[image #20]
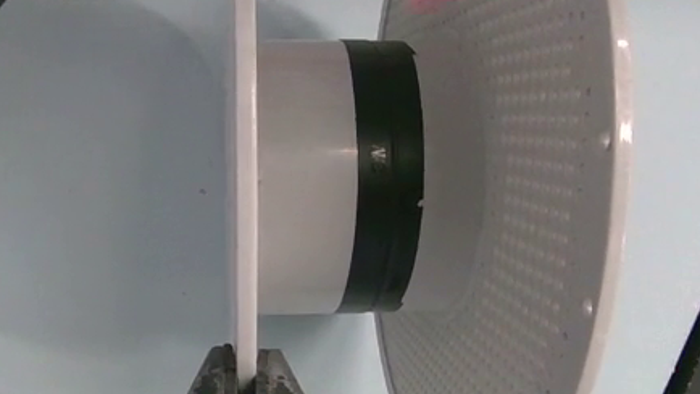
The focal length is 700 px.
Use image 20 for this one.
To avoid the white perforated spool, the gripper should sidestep left.
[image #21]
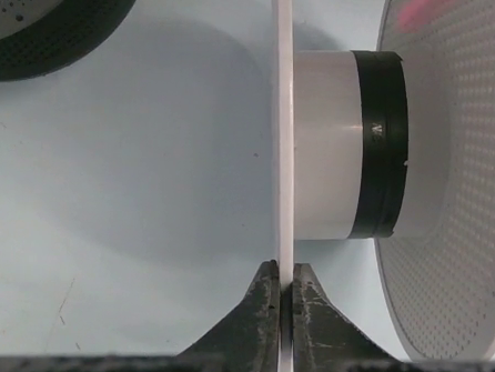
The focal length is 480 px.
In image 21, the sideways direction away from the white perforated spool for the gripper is left.
